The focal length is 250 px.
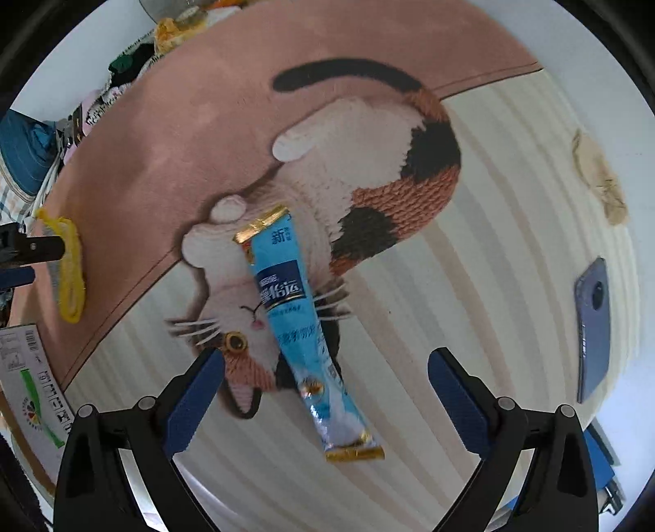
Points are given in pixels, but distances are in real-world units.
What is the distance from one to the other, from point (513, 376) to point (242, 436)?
0.224 m

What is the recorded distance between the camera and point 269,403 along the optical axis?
0.160 m

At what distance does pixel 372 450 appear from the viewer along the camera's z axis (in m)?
0.144

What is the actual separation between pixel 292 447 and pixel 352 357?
0.294ft

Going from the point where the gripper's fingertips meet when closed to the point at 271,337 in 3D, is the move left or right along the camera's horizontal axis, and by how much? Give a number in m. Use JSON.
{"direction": "left", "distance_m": 0.036}

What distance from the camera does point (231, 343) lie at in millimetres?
160

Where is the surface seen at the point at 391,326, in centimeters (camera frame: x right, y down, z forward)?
(4.2, 3.1, 15.5)

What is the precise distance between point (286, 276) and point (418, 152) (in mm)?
121

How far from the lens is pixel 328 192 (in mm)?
153

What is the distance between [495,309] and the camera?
5.98 inches

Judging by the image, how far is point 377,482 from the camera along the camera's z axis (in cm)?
16.0

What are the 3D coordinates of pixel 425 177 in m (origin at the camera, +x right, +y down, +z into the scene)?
(0.067, -0.067, 0.151)

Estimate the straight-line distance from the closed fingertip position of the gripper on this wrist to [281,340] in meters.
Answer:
0.026

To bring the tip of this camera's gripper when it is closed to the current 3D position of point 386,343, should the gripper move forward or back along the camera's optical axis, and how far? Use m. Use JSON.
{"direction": "forward", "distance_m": 0.026}

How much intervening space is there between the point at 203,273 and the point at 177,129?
0.124 meters

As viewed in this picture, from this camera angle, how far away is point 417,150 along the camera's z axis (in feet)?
0.492

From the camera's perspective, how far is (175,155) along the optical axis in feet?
0.510

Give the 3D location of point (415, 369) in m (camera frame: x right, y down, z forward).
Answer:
(0.061, 0.062, 0.155)

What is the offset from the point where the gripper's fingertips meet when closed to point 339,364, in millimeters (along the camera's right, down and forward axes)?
(8, 19, 28)

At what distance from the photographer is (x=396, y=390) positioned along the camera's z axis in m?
0.156

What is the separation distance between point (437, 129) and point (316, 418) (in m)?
0.214

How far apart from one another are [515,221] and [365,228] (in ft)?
0.396

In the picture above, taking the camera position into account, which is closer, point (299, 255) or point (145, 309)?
point (299, 255)
